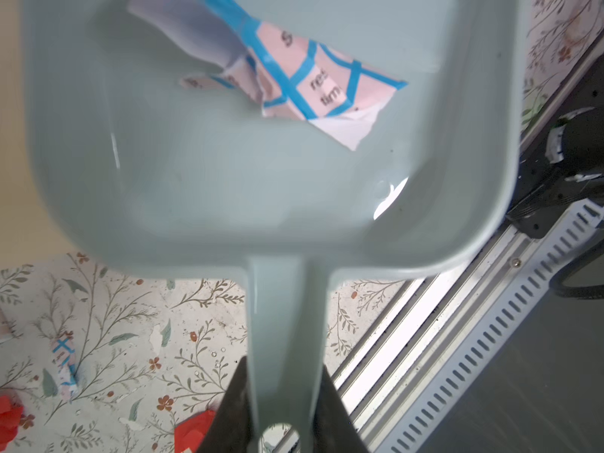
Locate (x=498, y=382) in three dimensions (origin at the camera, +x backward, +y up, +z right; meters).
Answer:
(-0.321, -0.172, 0.229)

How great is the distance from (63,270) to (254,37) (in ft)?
1.131

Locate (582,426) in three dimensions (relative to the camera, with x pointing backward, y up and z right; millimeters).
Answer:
(-332, -220, 329)

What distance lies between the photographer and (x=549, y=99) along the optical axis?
31.1cm

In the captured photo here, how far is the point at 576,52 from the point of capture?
12.20 inches

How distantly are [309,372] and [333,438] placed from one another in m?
0.014

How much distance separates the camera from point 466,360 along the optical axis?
31.6 centimetres

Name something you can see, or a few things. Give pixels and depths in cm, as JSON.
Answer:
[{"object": "printed scrap", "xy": [315, 90], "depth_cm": 7.0}, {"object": "dustpan", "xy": [252, 176], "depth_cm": 7.4}]

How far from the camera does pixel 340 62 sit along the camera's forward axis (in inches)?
2.74

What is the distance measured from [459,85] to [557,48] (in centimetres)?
36.2

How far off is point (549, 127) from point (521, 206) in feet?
0.293

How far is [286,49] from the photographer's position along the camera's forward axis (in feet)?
0.211

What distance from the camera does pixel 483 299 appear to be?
1.030ft

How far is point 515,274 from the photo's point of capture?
1.035 feet

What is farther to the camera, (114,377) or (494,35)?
(114,377)

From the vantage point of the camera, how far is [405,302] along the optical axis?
308 mm
